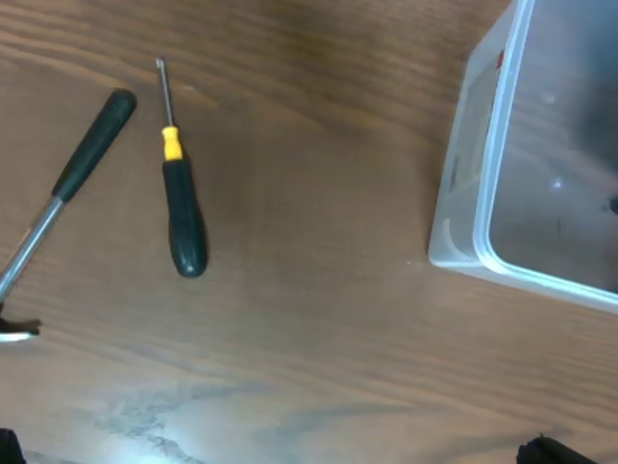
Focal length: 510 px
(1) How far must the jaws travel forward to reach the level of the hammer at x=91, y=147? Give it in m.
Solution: 0.265 meters
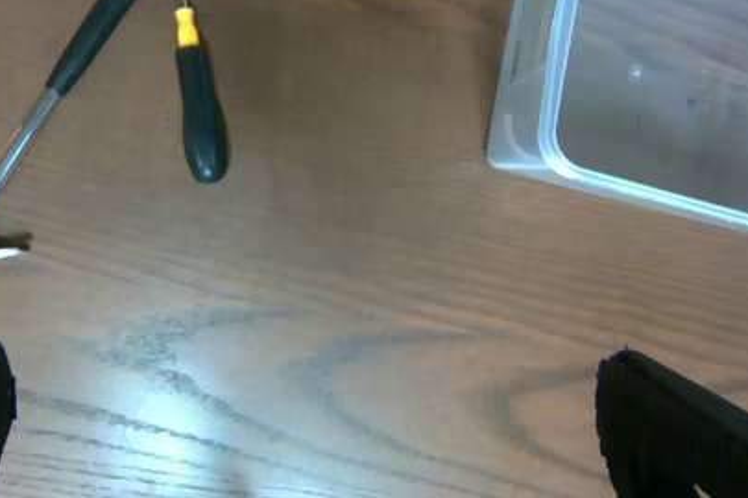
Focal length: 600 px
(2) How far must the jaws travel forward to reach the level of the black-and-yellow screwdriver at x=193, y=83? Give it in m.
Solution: 0.249 meters
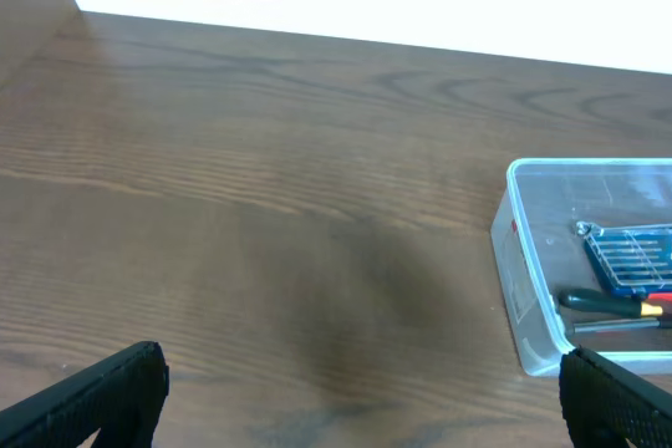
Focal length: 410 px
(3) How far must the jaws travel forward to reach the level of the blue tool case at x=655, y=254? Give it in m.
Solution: 0.289 meters
